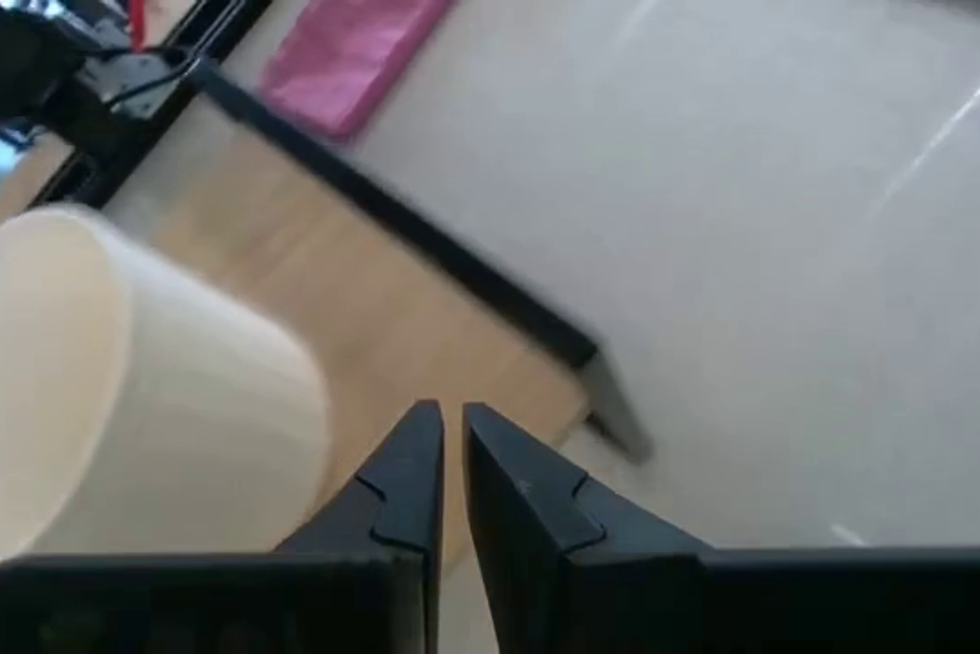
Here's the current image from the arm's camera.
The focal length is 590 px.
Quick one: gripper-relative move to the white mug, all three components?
10.2 centimeters left; 2.0 centimeters down; 1.8 centimeters forward.
